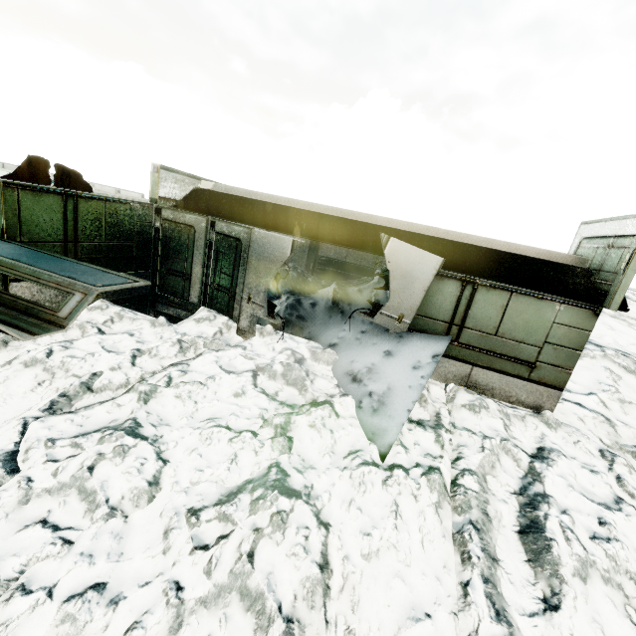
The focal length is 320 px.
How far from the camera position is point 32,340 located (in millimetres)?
6412

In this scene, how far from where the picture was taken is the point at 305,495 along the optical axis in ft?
13.7

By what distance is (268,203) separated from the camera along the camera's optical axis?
8.78 m

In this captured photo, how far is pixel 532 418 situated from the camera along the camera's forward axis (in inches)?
259

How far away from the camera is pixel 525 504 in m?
4.72

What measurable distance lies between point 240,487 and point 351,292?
6.00 meters

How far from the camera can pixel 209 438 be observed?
4.75 meters

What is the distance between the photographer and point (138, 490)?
154 inches

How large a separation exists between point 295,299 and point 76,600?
729 centimetres

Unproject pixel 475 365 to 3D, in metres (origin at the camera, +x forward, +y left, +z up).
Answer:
(7.09, -3.50, -1.06)

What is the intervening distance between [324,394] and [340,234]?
3944mm

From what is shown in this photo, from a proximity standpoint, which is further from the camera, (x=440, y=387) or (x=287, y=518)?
(x=440, y=387)

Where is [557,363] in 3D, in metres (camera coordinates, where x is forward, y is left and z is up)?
(6.61, -4.98, -0.94)

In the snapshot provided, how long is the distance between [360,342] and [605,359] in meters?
7.69

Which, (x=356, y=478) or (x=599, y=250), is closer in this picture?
(x=356, y=478)

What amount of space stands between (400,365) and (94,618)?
5.56 m

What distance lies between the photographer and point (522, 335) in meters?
6.69

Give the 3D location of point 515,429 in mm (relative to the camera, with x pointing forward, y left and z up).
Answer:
(6283, -3890, -2195)

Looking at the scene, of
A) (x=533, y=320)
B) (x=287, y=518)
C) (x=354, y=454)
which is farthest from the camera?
(x=533, y=320)

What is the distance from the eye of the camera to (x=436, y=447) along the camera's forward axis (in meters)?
5.43

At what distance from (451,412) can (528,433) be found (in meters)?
1.47

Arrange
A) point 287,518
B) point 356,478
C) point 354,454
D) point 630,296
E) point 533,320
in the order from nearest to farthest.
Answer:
point 287,518 → point 356,478 → point 354,454 → point 533,320 → point 630,296

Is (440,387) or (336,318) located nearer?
(440,387)
